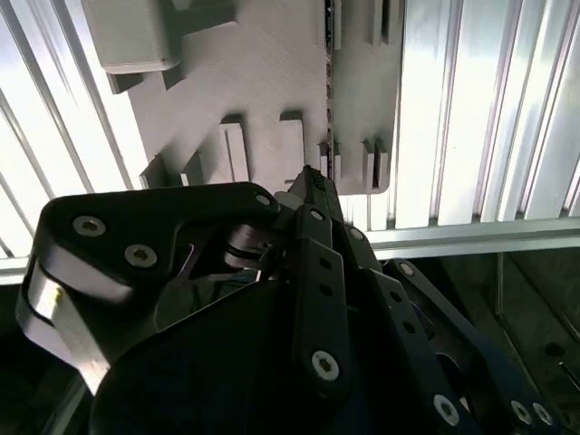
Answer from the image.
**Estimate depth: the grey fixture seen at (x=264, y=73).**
about 26.5 cm

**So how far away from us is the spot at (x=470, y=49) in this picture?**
about 25.6 cm

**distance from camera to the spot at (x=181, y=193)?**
about 9.7 cm

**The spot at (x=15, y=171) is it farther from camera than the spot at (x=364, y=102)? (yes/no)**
yes

